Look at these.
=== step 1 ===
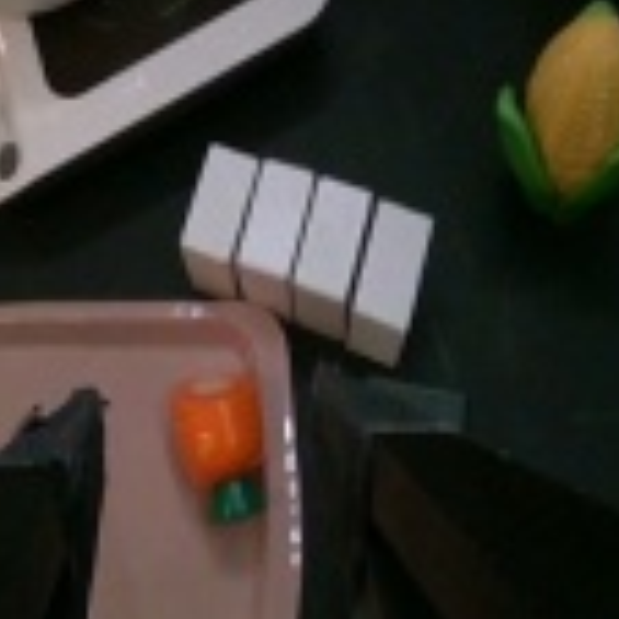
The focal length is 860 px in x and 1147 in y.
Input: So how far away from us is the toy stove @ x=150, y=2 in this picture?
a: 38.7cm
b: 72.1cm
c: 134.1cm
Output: a
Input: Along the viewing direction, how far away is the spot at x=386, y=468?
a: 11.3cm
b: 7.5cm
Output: a
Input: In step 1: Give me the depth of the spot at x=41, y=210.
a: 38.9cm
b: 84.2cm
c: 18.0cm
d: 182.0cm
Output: a
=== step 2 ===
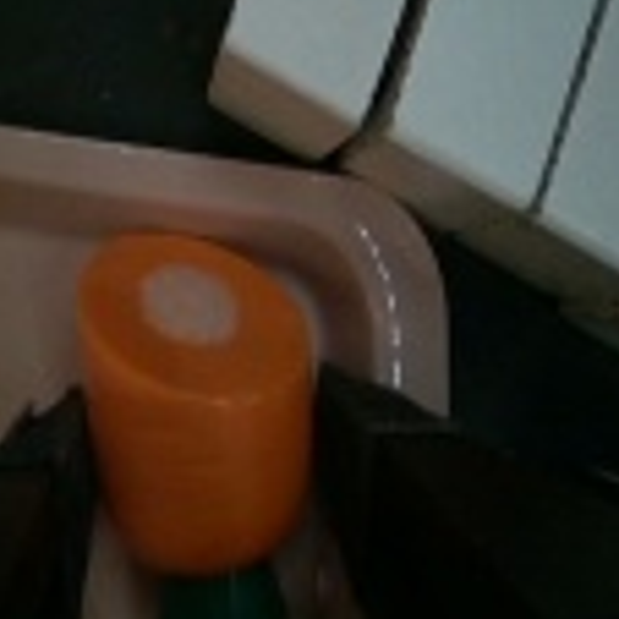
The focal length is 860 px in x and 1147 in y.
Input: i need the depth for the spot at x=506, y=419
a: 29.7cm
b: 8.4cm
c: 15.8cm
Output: c
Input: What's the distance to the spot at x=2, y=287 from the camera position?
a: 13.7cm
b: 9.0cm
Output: a
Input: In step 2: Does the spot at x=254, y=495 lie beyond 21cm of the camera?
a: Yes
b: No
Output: b
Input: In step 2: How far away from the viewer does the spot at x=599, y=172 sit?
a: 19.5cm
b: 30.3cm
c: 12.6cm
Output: c
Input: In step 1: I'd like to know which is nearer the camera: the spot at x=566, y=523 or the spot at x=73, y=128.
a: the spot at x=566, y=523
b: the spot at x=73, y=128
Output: a
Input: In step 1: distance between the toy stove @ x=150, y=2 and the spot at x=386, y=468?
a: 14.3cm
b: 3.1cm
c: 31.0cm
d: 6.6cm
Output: c
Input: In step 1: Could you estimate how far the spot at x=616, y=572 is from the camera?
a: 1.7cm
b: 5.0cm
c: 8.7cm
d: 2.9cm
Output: c
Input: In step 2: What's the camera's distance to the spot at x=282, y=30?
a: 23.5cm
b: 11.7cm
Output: b
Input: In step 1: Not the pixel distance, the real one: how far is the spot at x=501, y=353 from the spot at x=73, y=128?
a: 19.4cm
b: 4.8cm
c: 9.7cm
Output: a
